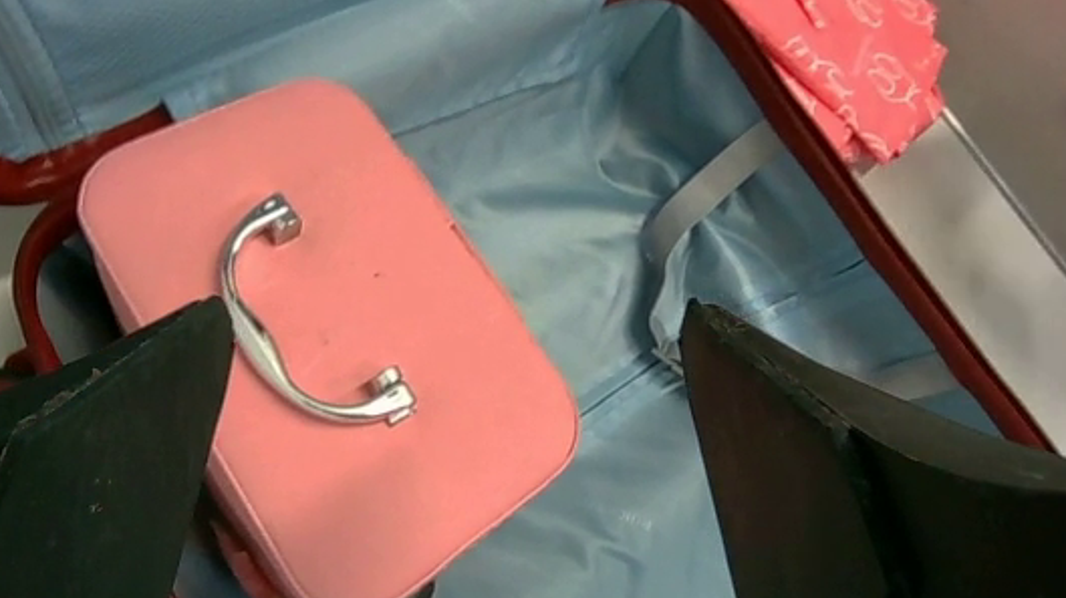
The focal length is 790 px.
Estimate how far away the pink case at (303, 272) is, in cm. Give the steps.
Actual size ≈ 19.1 cm
Edge pixels: (222, 107), (447, 564)
Size in pixels = √((447 - 222)² + (564 - 107)²) = 509 px
Distance from the camera = focal length × actual size / size in pixels = 790 × 19.1 / 509 = 29.6 cm
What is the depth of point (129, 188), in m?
0.288
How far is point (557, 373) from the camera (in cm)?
30.6
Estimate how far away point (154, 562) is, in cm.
11.7
